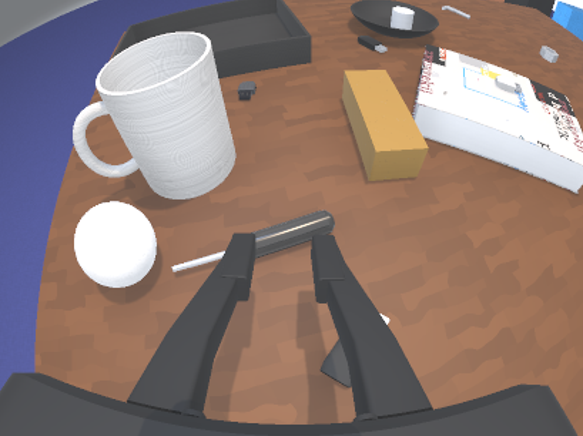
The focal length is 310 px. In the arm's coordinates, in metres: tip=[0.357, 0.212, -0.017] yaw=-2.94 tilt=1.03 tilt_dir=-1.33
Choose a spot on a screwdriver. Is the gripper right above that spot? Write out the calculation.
Screwdriver: pixel (280, 237)
Where the gripper would land if lowered straight down: (288, 284)
Gap right in the image ≈ -0.005 m
Gap up in the image ≈ 0.026 m
Image right, in the arm's axes = (cos(yaw), sin(yaw)) = (cos(-2.94), sin(-2.94)) = (-0.980, -0.200)
Image up, in the arm's axes = (-sin(yaw), cos(yaw)) = (0.200, -0.980)
Move = gap right × image right + gap up × image up = -0.005 × (-0.980, -0.200) + 0.026 × (0.200, -0.980) = (0.010, -0.024) m
Target = tip + move = (0.357, 0.212) + (0.010, -0.024) = (0.367, 0.188) m
Length of the move = √(0.010² + (-0.024)²) = 0.026 m
Lined up (within 0.02 m)? 0.026 ≥ 0.02, so no
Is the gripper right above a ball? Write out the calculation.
Ball: pixel (114, 244)
Where the gripper would land if lowered straight down: (288, 284)
Gap right in the image ≈ -0.096 m
Gap up in the image ≈ 0.000 m
Image right, in the arm's axes = (cos(yaw), sin(yaw)) = (cos(-2.94), sin(-2.94)) = (-0.980, -0.200)
Image up, in the arm's axes = (-sin(yaw), cos(yaw)) = (0.200, -0.980)
Move = gap right × image right + gap up × image up = -0.096 × (-0.980, -0.200) + 0.000 × (0.200, -0.980) = (0.094, 0.019) m
Target = tip + move = (0.357, 0.212) + (0.094, 0.019) = (0.451, 0.231) m
Length of the move = √(0.094² + 0.019²) = 0.096 m
Lined up (within 0.02 m)? 0.096 ≥ 0.02, so no
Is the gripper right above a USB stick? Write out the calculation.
USB stick: pixel (371, 43)
Where the gripper would land if lowered straight down: (288, 284)
Gap right in the image ≈ 0.106 m
Gap up in the image ≈ 0.306 m
Image right, in the arm's axes = (cos(yaw), sin(yaw)) = (cos(-2.94), sin(-2.94)) = (-0.980, -0.200)
Image up, in the arm's axes = (-sin(yaw), cos(yaw)) = (0.200, -0.980)
Move = gap right × image right + gap up × image up = 0.106 × (-0.980, -0.200) + 0.306 × (0.200, -0.980) = (-0.043, -0.321) m
Target = tip + move = (0.357, 0.212) + (-0.043, -0.321) = (0.314, -0.109) m
Length of the move = √((-0.043)² + (-0.321)²) = 0.324 m
Lined up (within 0.02 m)? 0.324 ≥ 0.02, so no
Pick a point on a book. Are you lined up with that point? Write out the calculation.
Book: pixel (501, 118)
Where the gripper would land if lowered straight down: (288, 284)
Gap right in the image ≈ 0.195 m
Gap up in the image ≈ 0.124 m
Image right, in the arm's axes = (cos(yaw), sin(yaw)) = (cos(-2.94), sin(-2.94)) = (-0.980, -0.200)
Image up, in the arm's axes = (-sin(yaw), cos(yaw)) = (0.200, -0.980)
Move = gap right × image right + gap up × image up = 0.195 × (-0.980, -0.200) + 0.124 × (0.200, -0.980) = (-0.166, -0.161) m
Target = tip + move = (0.357, 0.212) + (-0.166, -0.161) = (0.191, 0.051) m
Length of the move = √((-0.166)² + (-0.161)²) = 0.231 m
Lined up (within 0.02 m)? 0.231 ≥ 0.02, so no
